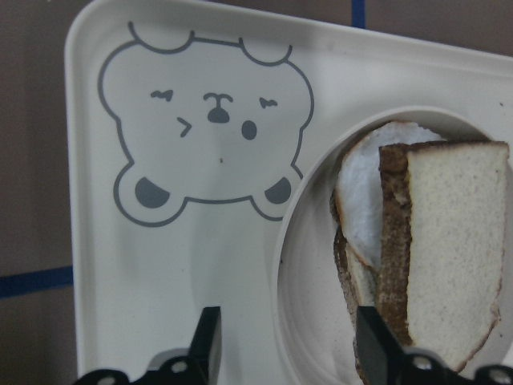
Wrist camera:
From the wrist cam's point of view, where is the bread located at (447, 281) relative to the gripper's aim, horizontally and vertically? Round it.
3 inches right / 0 inches up
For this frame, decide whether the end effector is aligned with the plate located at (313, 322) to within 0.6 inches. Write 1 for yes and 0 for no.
0
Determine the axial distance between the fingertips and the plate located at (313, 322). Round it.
2 inches
